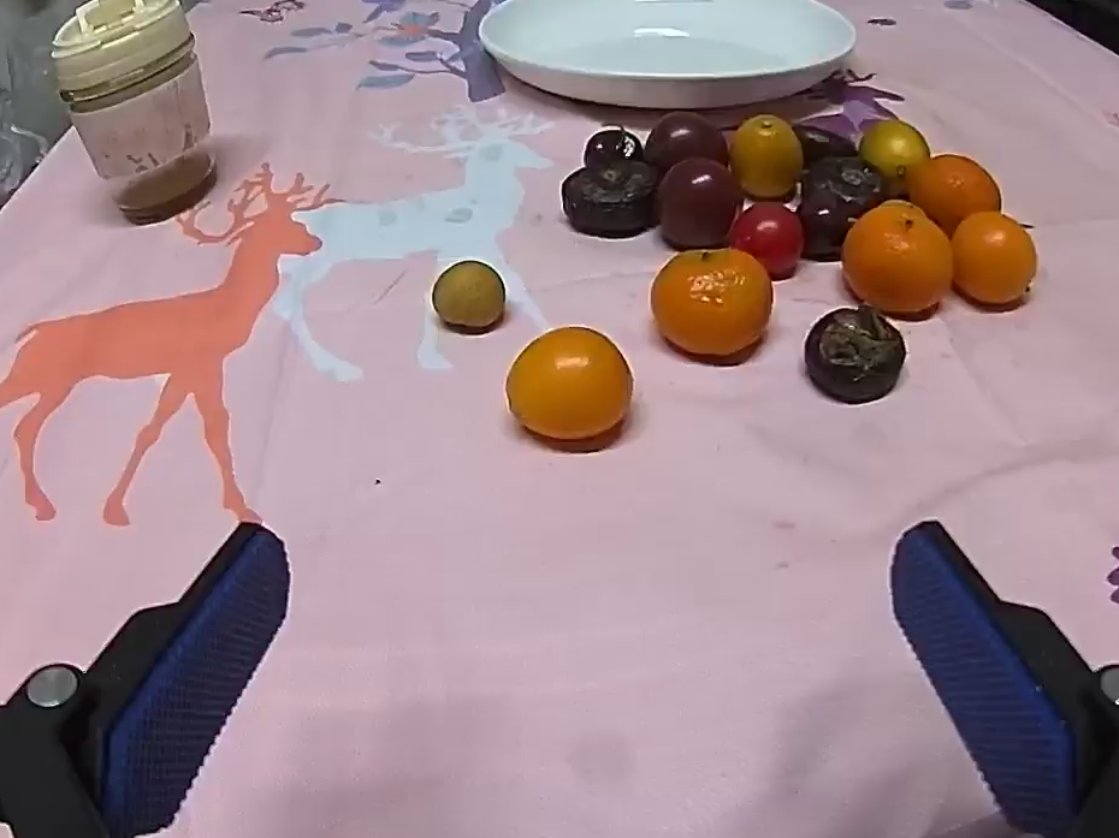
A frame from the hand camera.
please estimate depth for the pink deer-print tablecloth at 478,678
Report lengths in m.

around 0.168 metres

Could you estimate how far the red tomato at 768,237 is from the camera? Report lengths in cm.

around 29.1 centimetres

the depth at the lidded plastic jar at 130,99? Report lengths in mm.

around 319 millimetres

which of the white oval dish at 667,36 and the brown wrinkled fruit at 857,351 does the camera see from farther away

the white oval dish

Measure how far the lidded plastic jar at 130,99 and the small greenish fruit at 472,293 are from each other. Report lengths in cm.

around 22.6 centimetres

